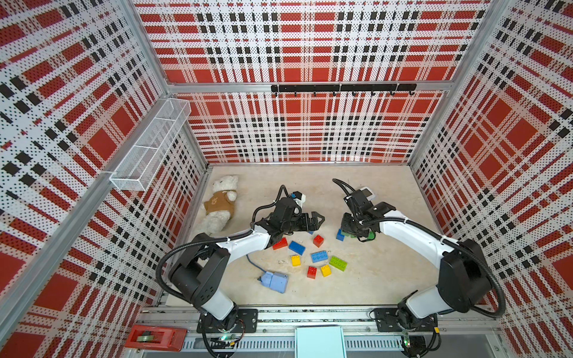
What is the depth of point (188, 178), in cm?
112.1
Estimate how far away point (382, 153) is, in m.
1.25
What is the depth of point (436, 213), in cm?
107.0
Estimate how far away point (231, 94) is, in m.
0.95
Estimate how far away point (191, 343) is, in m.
0.71
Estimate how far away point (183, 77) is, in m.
0.90
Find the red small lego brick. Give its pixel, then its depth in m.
(318, 240), 0.905 m
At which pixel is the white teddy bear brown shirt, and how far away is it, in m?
(219, 210), 0.951 m
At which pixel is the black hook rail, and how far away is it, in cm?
(391, 88), 90.9 cm
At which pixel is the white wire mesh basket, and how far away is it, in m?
(135, 172), 0.694 m
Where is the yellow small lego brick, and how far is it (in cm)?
(325, 270), 85.2 cm
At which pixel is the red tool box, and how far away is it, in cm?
(139, 336), 66.4 cm
